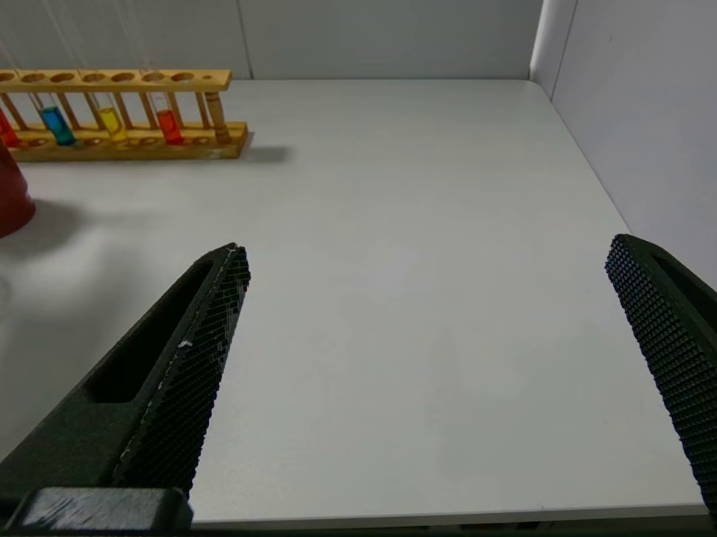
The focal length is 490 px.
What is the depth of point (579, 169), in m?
0.593
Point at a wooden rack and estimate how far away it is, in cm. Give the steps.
Location: (216, 136)
Opposite edges: (120, 70), (120, 159)
Size in the image = 159 - 70 = 89 px
True size ≈ 9.8 cm
Depth = focal length × true size / size in the image = 490 × 9.8 / 89 = 54.0 cm
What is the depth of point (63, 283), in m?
0.403
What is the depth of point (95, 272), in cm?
41.6
